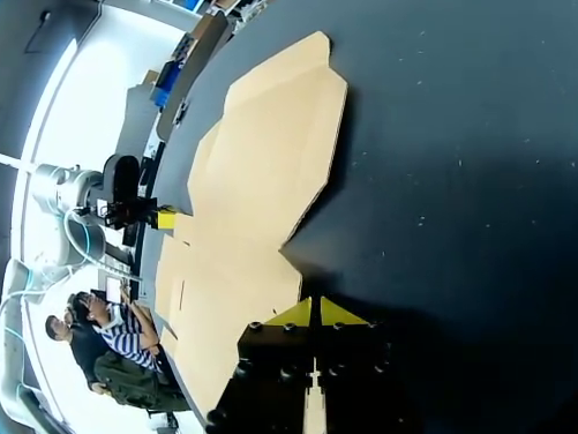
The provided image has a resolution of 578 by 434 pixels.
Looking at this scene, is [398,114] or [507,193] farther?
[398,114]

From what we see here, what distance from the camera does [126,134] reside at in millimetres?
2431

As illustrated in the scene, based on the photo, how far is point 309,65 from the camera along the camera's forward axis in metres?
0.171

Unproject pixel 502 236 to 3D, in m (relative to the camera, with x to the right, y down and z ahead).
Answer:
(0.073, 0.007, 0.059)

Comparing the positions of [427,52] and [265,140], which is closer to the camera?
[427,52]

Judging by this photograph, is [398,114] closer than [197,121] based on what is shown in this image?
Yes

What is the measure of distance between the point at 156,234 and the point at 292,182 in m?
0.500

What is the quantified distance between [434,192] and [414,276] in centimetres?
3.5

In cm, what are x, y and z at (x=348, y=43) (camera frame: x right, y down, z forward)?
(4.0, -12.8, 14.1)

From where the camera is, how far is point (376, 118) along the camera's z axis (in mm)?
112

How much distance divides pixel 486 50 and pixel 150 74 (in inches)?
146.14

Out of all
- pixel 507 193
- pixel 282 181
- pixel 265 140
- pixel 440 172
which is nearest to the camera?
pixel 507 193

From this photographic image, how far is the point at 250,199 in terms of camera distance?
190mm

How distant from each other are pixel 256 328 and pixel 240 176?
0.154m

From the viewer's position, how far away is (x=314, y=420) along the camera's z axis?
0.319ft

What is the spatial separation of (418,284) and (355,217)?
0.143ft

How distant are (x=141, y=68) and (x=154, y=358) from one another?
3.393m

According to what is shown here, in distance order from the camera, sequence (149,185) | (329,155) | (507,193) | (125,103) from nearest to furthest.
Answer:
(507,193) < (329,155) < (149,185) < (125,103)

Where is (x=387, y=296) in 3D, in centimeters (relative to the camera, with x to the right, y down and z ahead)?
(4.0, 3.3, 9.1)

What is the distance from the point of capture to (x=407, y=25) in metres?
0.103

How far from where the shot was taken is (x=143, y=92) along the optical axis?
7.875 ft

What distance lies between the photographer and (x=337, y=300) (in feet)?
0.361

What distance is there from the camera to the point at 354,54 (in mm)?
135
